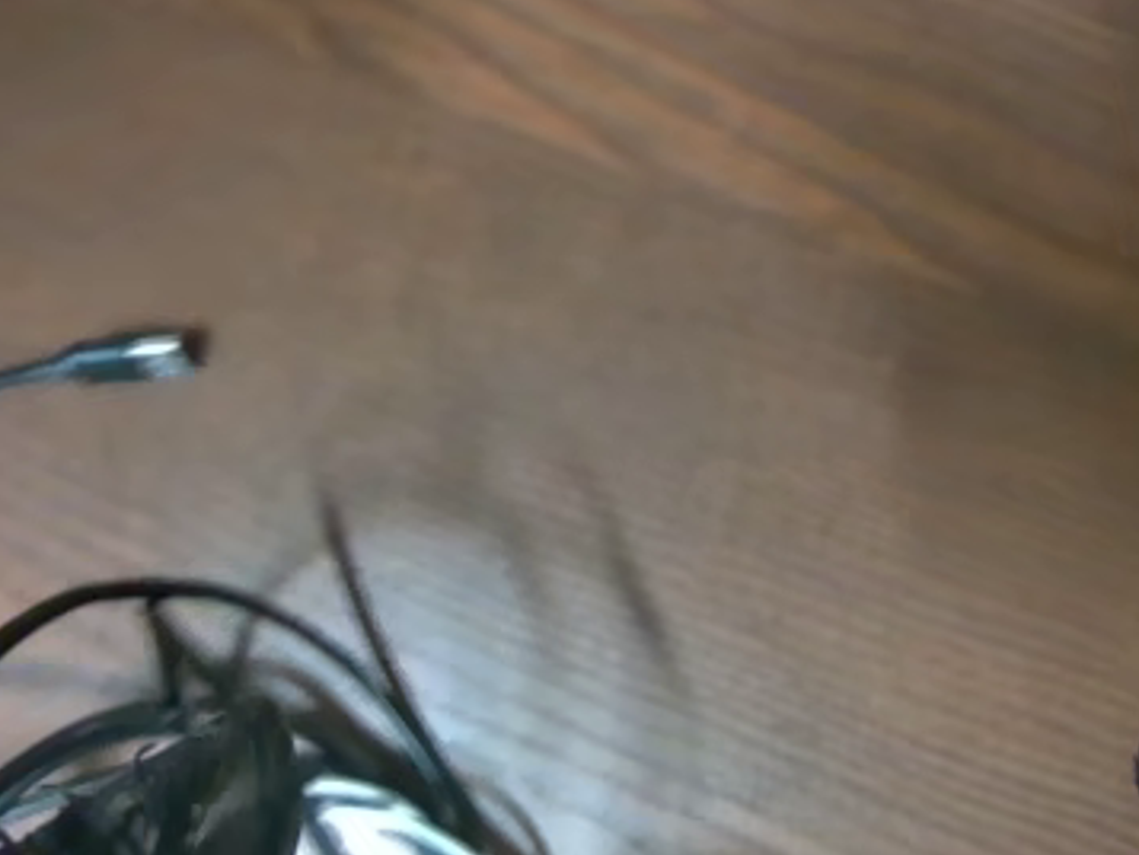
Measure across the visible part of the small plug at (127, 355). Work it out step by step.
Actual size: about 4.3 cm
Opposite edges: (59, 355), (205, 355)
Size in the image = 205 - 59 = 146 px
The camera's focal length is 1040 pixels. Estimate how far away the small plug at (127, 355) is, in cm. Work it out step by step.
Depth = focal length * actual size / size in the image = 1040 * 4.3 / 146 = 30.6 cm
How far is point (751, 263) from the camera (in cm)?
29.1
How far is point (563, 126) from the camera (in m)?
0.297
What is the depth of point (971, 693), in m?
0.275
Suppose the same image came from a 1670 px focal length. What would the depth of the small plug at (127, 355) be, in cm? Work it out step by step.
Depth = focal length * actual size / size in the image = 1670 * 4.3 / 146 = 49.2 cm
